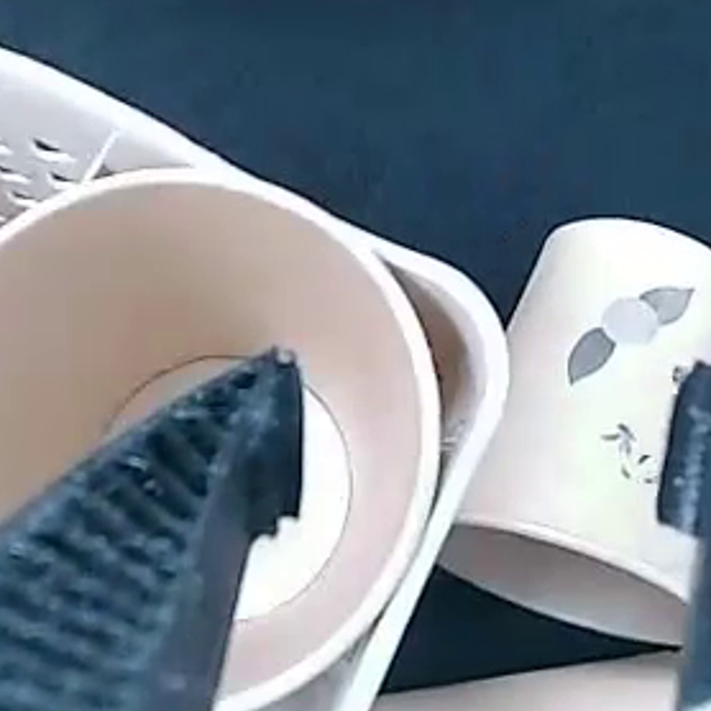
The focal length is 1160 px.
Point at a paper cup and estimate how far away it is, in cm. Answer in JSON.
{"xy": [627, 305], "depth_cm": 26.3}
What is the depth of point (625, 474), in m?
0.24
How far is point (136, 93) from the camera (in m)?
0.34
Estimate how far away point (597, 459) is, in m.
0.24
